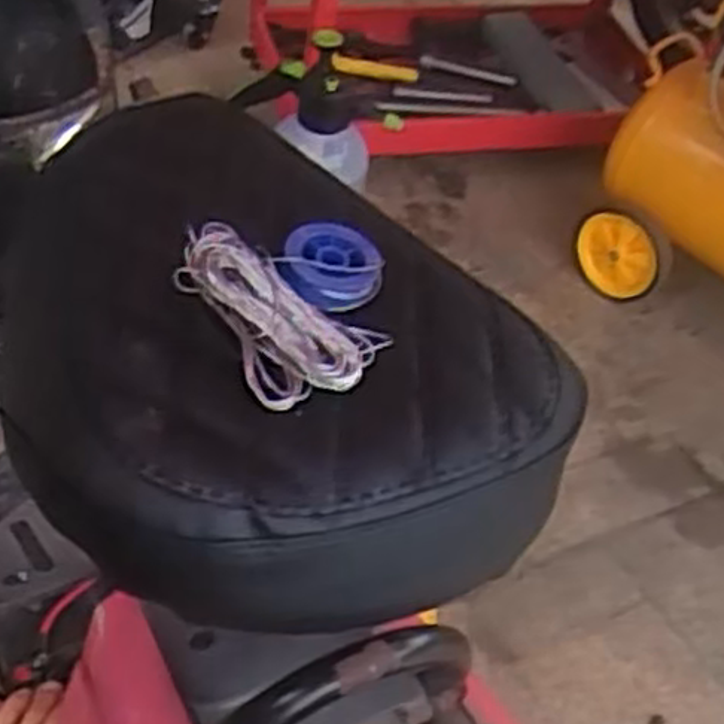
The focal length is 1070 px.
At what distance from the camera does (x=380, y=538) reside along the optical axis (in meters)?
0.36

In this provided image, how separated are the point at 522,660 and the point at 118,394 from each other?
894 millimetres

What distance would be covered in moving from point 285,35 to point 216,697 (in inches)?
58.82

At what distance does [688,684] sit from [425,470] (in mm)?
925

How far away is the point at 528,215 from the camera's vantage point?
1.69 meters

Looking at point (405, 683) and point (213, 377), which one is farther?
point (405, 683)

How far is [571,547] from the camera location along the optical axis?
49.99 inches

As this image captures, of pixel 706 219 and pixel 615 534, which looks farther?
pixel 706 219

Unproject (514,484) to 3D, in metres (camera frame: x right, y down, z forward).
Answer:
(0.053, 0.044, 0.385)

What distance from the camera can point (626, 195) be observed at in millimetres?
1569

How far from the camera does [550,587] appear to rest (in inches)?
48.82

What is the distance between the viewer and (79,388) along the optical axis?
379 mm

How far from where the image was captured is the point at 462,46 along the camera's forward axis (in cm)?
187.4

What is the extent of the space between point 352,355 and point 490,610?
34.76 inches

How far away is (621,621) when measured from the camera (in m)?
1.23

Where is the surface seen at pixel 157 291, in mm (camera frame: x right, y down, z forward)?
(-79, -27, 409)

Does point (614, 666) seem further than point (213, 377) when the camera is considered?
Yes

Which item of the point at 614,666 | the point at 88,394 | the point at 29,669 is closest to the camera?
the point at 88,394

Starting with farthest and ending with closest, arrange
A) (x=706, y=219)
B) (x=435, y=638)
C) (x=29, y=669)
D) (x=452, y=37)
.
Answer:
(x=452, y=37) → (x=706, y=219) → (x=29, y=669) → (x=435, y=638)

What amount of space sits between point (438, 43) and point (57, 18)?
3.505 feet

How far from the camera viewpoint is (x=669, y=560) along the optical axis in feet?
4.23

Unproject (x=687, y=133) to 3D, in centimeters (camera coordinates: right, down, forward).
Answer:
(43.6, -30.7, 149.7)

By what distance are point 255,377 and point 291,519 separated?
5.6 cm
